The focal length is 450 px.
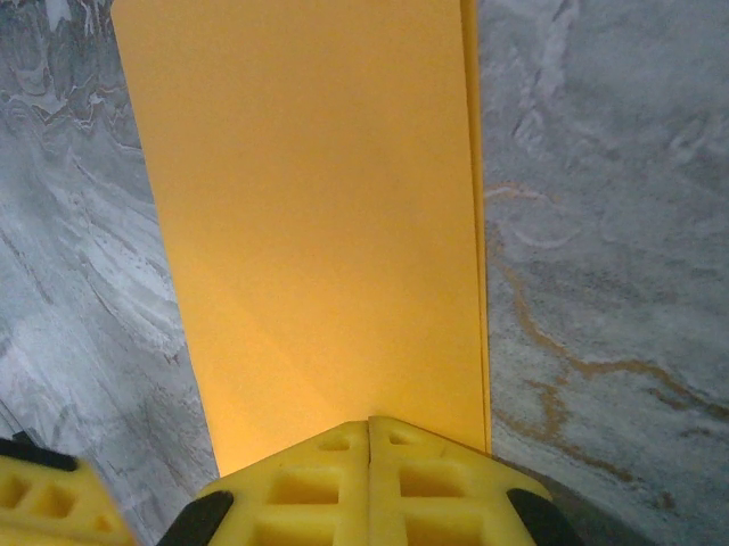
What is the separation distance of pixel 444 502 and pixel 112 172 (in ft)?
0.489

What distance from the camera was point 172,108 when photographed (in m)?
0.115

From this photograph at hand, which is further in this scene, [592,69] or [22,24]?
[22,24]

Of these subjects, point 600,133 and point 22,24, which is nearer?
point 600,133

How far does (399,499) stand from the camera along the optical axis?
61mm

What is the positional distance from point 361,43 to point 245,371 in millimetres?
89

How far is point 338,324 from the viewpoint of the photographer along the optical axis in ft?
0.303

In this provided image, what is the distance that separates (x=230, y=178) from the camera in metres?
0.105

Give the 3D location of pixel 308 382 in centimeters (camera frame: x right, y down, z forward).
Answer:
(-1.4, 2.6, 10.5)

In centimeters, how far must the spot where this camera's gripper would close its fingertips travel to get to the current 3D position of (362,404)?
0.8

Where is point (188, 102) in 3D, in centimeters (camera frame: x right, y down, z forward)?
(-4.4, -4.2, 11.0)

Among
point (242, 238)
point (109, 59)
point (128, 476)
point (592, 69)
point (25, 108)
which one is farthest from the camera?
point (128, 476)

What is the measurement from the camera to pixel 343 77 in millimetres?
76

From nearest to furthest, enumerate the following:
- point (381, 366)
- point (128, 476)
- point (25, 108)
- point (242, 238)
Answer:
point (381, 366) → point (242, 238) → point (25, 108) → point (128, 476)

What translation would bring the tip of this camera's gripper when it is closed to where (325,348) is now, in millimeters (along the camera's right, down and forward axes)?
(-10, -19, 4)

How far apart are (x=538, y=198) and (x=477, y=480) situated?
0.042 metres

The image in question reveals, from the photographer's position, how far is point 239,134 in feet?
0.324

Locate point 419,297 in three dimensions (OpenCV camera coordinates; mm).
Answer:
(9, 4, 77)

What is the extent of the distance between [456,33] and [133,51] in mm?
101

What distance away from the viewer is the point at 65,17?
14.6cm

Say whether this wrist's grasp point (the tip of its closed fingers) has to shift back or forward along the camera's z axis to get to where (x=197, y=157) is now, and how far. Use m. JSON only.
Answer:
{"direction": "forward", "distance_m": 0.019}

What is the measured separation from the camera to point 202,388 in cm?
14.5

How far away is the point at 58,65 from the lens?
160 mm

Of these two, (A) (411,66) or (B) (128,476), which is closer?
(A) (411,66)

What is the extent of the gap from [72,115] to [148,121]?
2.43 inches

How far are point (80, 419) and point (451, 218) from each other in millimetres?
295

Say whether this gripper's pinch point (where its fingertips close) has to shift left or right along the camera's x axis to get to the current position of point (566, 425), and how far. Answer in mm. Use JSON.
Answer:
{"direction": "right", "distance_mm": 29}
